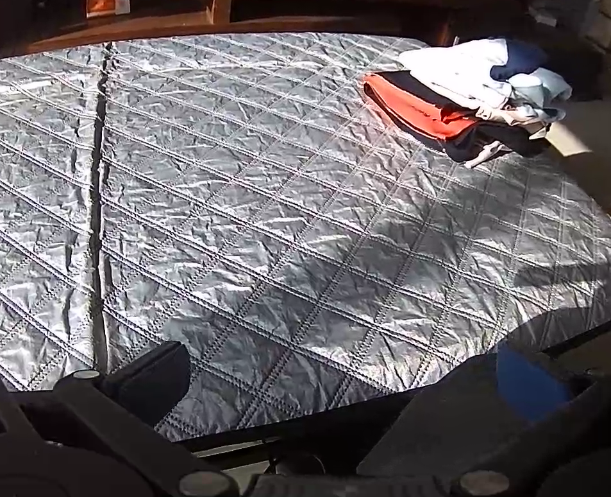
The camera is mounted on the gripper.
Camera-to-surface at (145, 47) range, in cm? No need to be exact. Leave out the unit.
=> 70
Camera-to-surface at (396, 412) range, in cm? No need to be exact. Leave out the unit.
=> 34
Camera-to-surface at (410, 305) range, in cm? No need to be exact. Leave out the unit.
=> 41
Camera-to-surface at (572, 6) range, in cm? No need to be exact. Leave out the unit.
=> 180
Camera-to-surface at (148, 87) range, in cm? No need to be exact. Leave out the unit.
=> 62
